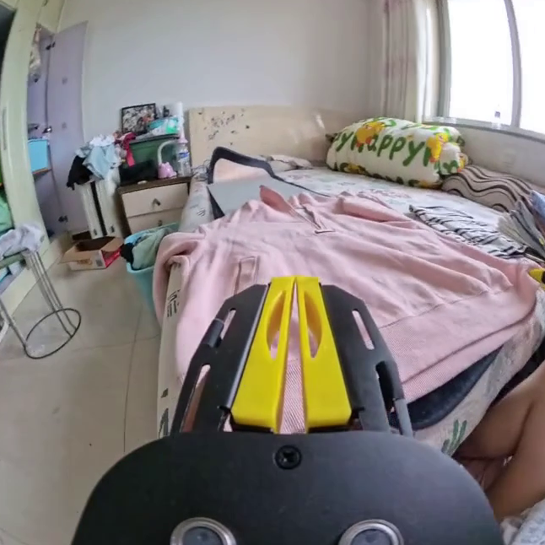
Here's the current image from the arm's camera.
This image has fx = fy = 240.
- the camera and the spot at pixel <402, 288> less than 0.2 metres apart? Write 1 for yes and 0 for no.
- 0
- What's the range from the camera to the spot at pixel <92, 338>?
- 0.893 metres
- distance from camera to the spot at pixel <444, 316>?
- 0.264 metres
- dist the spot at pixel <163, 205> to the spot at pixel <444, 316>?
- 1.759 metres
- Could you estimate how far the spot at pixel <140, 207> is from the camera?
- 1.540 metres
- How far is it from the spot at pixel <129, 378> over to the spot at pixel <92, 338>?
- 0.357 metres
- Is the spot at pixel <226, 191> less than 0.52 metres away from where the picture was taken? Write 1 for yes and 0 for no.
- 0
